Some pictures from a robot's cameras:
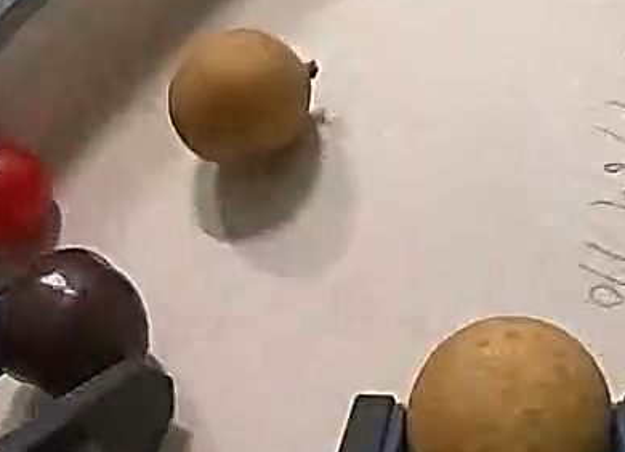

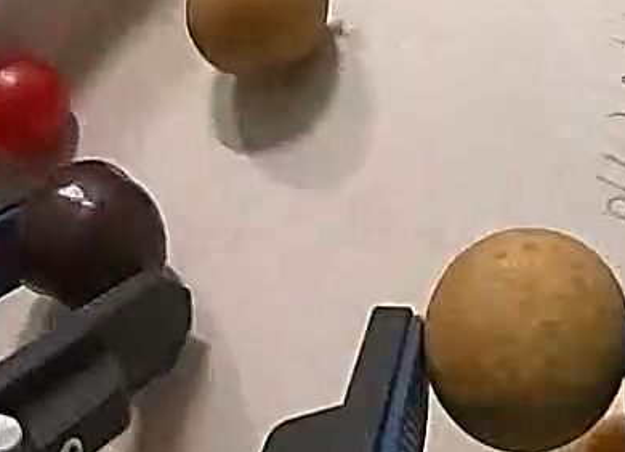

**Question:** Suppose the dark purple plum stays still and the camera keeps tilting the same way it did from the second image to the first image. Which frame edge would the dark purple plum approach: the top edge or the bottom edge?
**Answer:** the bottom edge

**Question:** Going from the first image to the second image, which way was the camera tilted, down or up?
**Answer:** down

